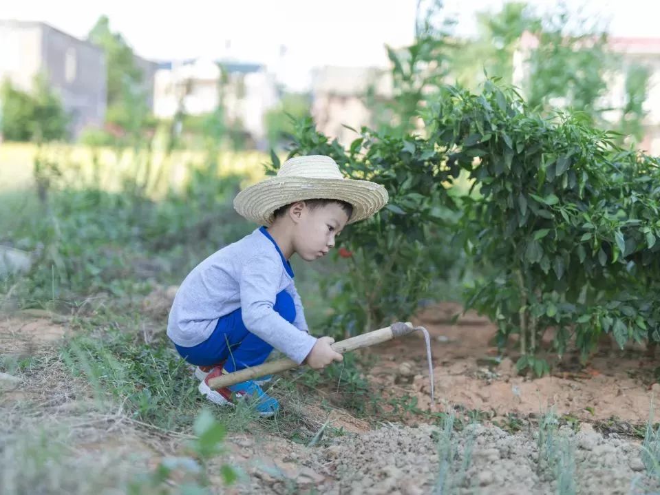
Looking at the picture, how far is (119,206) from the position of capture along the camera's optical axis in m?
7.51

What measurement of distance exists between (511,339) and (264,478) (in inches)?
104

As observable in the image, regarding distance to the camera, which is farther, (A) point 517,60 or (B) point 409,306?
(A) point 517,60

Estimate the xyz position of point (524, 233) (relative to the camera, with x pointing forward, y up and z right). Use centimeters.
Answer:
(368, 7, 97)

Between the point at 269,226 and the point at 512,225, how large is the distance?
1.26 meters

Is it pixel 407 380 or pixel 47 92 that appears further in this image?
pixel 47 92

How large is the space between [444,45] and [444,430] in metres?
3.49

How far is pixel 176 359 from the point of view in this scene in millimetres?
3309

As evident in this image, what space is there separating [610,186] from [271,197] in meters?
1.71

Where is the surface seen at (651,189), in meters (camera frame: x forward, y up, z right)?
(3.54, 0.28, 1.55)

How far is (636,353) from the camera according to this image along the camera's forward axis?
4.06 metres

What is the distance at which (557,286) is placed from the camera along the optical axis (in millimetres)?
3761

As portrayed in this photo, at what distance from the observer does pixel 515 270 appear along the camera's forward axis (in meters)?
3.80

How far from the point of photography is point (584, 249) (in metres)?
3.52

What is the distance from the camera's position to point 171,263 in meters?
5.88

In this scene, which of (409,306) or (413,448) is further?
(409,306)

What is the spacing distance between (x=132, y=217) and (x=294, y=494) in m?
5.44

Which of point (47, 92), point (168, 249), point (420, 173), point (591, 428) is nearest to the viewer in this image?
point (591, 428)

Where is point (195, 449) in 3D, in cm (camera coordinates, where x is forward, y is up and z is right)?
(191, -53, -35)

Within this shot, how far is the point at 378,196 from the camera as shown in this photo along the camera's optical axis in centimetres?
318

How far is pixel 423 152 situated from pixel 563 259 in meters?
0.86

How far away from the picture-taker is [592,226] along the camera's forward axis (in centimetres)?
332

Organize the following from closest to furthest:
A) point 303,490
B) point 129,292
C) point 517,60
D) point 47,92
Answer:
point 303,490, point 129,292, point 517,60, point 47,92
